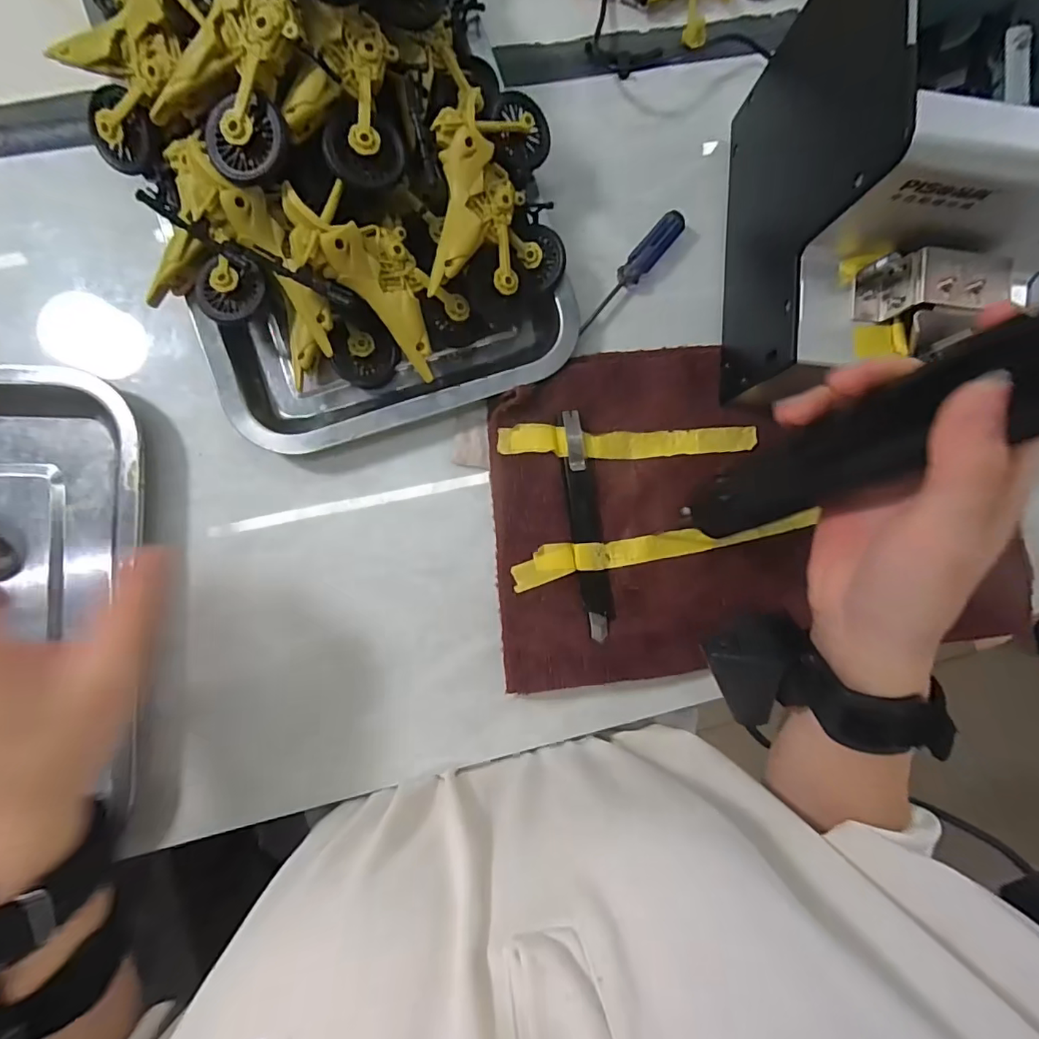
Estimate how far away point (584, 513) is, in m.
0.311
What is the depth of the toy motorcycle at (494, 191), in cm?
29.8
